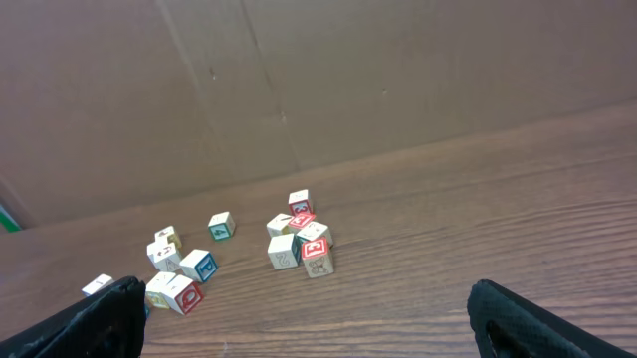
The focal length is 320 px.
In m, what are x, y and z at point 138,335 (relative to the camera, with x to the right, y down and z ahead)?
(-0.051, 0.045, 0.092)

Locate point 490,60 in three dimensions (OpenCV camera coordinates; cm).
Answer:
(28.3, -19.1, 52.0)

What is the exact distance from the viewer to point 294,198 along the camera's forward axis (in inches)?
19.37

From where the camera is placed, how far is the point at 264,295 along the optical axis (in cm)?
36.7

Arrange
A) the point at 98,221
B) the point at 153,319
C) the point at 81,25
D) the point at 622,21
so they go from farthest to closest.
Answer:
the point at 98,221
the point at 81,25
the point at 622,21
the point at 153,319

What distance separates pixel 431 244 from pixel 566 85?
0.392 meters

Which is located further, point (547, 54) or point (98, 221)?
point (98, 221)

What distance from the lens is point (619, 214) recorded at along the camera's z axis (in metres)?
0.322

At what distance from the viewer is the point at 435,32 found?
0.513 meters

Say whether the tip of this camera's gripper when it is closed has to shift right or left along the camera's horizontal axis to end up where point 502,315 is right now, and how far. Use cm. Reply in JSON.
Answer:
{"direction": "right", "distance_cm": 4.7}

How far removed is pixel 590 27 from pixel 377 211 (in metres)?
0.426

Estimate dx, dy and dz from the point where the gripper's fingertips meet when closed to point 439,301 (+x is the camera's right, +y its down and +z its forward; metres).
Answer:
(0.114, 0.079, 0.199)

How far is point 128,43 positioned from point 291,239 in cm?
48.6

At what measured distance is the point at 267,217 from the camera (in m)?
0.524

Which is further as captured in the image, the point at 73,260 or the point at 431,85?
the point at 73,260

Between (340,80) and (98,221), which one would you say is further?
(98,221)

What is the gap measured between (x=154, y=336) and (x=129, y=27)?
0.518m

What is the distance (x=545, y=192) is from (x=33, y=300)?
750mm

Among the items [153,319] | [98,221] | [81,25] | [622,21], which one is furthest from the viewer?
[98,221]

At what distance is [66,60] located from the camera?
61.8 centimetres

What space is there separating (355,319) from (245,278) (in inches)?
6.32

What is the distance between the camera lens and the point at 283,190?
0.595 meters

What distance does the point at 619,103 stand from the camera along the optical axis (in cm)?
52.2

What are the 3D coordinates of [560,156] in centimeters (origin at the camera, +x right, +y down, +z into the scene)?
(33.7, -2.9, 44.0)

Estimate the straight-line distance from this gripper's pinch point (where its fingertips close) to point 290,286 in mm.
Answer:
289

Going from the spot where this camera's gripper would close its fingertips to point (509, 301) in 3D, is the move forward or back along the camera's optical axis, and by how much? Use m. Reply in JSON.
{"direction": "back", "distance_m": 0.017}

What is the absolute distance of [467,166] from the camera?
0.487 meters
